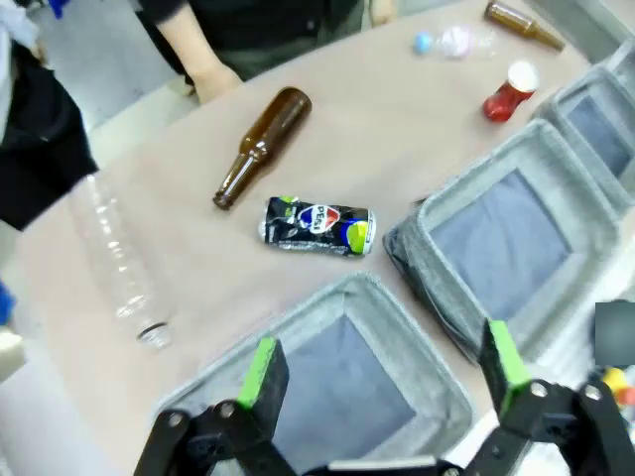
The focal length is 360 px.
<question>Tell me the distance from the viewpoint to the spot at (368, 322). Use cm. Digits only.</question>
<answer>41.5</answer>
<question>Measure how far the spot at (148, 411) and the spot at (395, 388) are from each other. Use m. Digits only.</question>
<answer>0.306</answer>
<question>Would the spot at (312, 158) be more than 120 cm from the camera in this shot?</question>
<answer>No</answer>
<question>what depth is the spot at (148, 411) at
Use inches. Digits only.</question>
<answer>14.9</answer>
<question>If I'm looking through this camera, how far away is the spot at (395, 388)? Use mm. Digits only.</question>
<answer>402</answer>
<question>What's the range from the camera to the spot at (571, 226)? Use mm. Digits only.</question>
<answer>454</answer>
